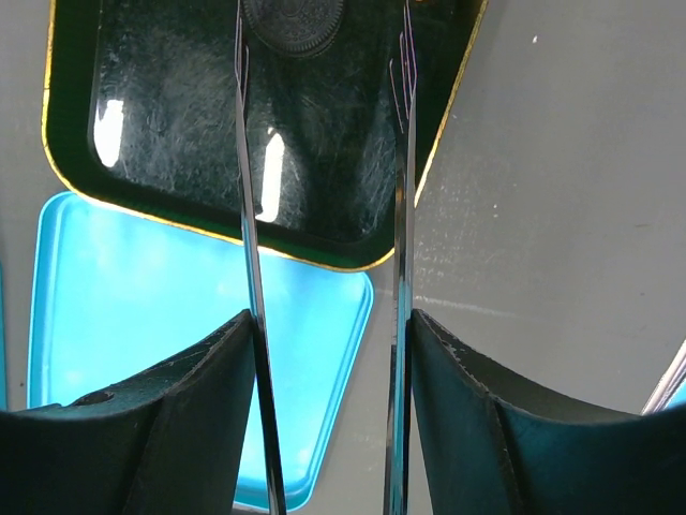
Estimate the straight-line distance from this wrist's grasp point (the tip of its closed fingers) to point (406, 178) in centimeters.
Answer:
9.3

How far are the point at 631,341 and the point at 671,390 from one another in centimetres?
4.7

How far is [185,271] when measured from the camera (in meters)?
0.240

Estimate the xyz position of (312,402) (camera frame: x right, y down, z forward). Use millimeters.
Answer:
(-19, 90, 267)

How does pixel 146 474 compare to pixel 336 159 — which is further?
pixel 336 159

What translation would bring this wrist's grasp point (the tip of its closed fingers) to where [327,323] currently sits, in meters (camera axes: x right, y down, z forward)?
(-0.005, 0.017, 0.101)

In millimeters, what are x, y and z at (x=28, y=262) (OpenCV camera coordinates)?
(-181, 1, 239)

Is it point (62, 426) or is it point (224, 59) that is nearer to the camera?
point (62, 426)

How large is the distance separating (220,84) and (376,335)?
6.39 inches

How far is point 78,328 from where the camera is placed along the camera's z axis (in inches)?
9.89

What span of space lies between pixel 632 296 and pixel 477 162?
0.126 meters

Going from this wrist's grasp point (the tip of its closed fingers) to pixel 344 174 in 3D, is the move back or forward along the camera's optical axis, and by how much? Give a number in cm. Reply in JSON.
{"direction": "forward", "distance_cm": 7.2}

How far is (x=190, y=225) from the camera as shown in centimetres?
21.1

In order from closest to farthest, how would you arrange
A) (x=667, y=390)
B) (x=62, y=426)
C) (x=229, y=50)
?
(x=62, y=426), (x=229, y=50), (x=667, y=390)

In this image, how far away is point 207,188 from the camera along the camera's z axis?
223 mm

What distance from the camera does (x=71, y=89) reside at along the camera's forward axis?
0.199 metres

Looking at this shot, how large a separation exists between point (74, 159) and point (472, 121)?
0.203 metres

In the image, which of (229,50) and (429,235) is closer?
(229,50)

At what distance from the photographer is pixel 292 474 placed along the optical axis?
0.931ft

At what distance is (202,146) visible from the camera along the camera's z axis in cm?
21.7

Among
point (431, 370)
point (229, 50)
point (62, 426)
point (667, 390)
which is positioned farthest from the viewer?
point (667, 390)

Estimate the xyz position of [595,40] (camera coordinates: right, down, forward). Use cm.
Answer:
(12.5, -10.9, 20.5)

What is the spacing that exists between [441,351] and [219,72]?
17.6cm

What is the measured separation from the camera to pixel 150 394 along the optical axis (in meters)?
0.075

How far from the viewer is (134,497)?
0.062 m

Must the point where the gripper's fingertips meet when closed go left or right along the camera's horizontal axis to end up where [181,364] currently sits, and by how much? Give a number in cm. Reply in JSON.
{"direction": "left", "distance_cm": 3.2}

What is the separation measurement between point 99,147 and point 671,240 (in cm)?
31.7
